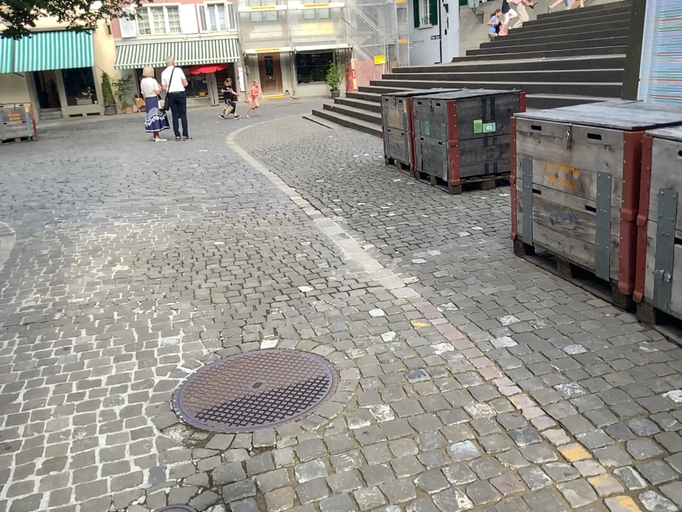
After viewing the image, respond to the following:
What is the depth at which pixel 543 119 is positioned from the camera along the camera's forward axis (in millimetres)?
3842

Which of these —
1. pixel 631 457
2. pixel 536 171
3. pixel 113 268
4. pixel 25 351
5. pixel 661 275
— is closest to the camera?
pixel 631 457

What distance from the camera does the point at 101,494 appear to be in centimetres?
226

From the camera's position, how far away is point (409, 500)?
6.92ft

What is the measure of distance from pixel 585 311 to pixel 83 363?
258 cm

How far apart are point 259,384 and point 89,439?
2.41 feet

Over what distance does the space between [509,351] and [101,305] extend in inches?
97.0

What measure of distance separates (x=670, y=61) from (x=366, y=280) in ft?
7.97

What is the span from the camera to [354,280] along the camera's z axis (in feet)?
13.8

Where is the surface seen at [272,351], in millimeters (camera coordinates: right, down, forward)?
(-344, 474, 3246)

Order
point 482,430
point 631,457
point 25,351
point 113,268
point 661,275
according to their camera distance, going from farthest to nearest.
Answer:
point 113,268 > point 25,351 > point 661,275 > point 482,430 > point 631,457

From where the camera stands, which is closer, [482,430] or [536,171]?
[482,430]

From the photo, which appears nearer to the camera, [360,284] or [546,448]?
[546,448]

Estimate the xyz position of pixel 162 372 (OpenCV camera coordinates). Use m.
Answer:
(-0.85, 0.56, 3.11)

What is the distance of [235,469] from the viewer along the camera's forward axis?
234cm

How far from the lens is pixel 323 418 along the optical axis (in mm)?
2632

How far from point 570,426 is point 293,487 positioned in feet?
3.45

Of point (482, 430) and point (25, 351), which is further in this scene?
point (25, 351)

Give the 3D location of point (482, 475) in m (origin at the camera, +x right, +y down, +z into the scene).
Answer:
(0.48, 0.74, 2.19)

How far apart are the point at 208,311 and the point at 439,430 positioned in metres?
1.82

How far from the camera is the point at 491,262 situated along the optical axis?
4322 millimetres

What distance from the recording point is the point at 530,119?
3.94 meters

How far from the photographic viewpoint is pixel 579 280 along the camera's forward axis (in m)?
3.76
